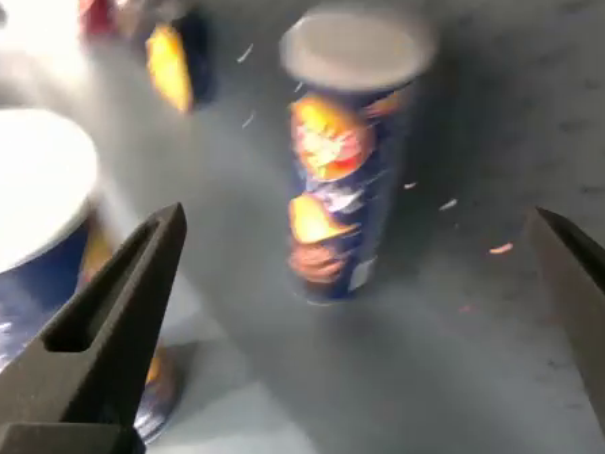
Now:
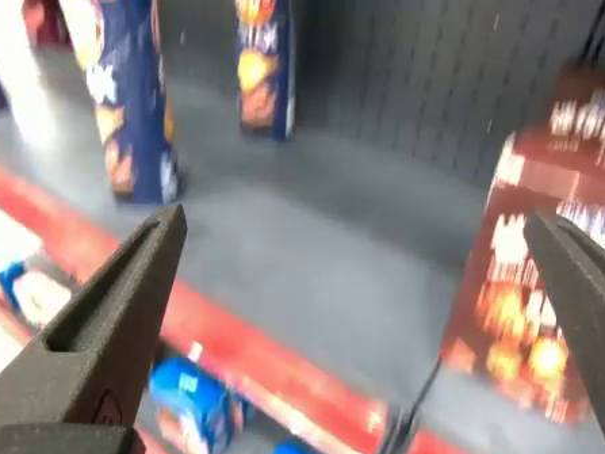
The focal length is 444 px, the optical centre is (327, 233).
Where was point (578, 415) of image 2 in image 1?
out of view
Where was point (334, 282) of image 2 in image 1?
out of view
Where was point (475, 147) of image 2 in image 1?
out of view
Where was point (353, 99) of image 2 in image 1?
[457, 267]
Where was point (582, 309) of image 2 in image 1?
on the gripper
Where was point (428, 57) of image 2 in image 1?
hidden
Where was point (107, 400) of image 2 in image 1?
on the gripper
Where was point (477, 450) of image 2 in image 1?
out of view
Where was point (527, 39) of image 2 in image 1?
out of view
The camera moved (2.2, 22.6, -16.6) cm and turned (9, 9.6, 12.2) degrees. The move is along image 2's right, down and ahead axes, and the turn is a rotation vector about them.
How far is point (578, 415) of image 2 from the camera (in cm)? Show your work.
Same point in image 1: out of view, so can't triangulate
Estimated depth ≈ 26.7 cm
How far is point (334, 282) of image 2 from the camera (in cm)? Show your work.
Same point in image 1: out of view, so can't triangulate
Estimated depth ≈ 35.2 cm
